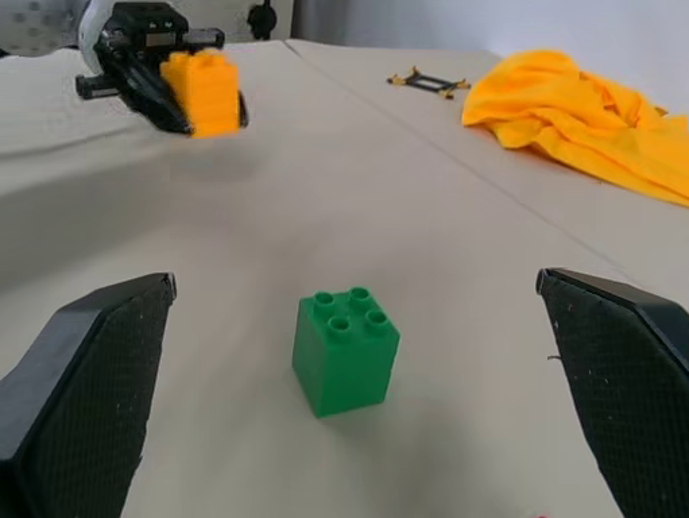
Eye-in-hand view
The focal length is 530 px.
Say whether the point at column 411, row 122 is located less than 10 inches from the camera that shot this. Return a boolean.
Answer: false
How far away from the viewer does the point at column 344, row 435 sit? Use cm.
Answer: I'd say 21.6 centimetres.
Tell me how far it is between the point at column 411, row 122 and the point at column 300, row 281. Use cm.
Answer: Roughly 32.9 centimetres in a straight line.
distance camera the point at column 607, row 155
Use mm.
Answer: Its depth is about 518 millimetres.
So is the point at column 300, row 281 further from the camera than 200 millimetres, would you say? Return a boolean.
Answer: true
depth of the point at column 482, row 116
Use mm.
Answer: About 573 millimetres from the camera.
